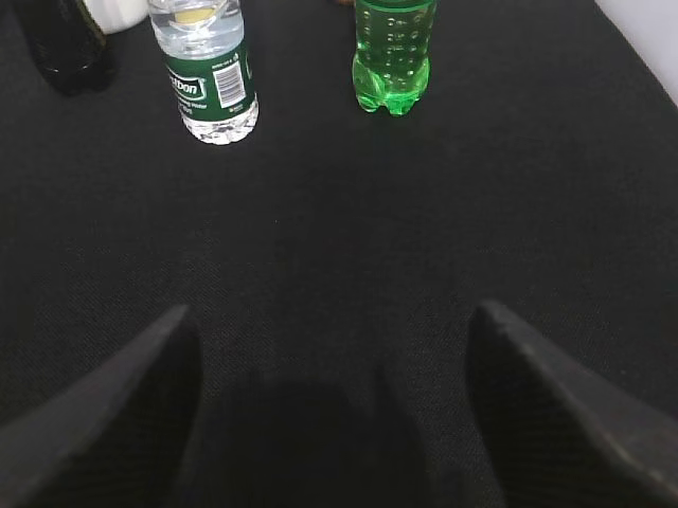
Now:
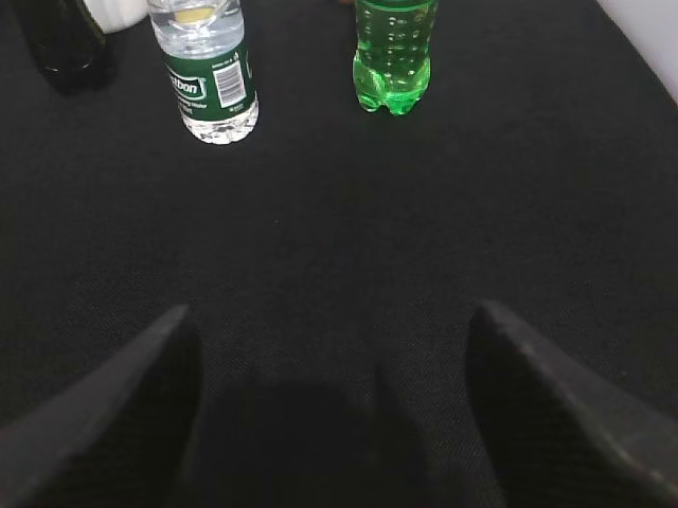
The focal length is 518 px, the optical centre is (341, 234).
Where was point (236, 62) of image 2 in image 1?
[236, 63]
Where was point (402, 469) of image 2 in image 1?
[401, 468]
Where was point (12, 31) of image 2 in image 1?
[12, 31]
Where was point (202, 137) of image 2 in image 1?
[202, 137]
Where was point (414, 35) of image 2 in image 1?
[413, 36]
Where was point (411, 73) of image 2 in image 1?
[410, 73]
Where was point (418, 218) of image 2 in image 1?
[418, 218]
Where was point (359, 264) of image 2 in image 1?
[359, 263]
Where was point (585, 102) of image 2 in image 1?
[584, 102]
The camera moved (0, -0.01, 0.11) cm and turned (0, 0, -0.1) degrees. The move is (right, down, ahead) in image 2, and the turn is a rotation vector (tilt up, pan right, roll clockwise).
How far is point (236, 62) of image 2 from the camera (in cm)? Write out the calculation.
Match in image 1: (236, 63)
Lens distortion: small
Without the rotation = (236, 63) rotated by (0, 0, 0.1) degrees = (236, 63)
Disparity in y = 63 - 62 = 1 px, too small to triangulate
Depth by eye ~ 32.6 cm
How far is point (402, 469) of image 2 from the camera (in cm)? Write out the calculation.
Match in image 1: (401, 468)
Lens distortion: small
Without the rotation = (401, 468) rotated by (0, 0, 0.1) degrees = (401, 468)
Disparity in x = 401 - 402 = -1 px, too small to triangulate
Depth by eye ~ 24.4 cm
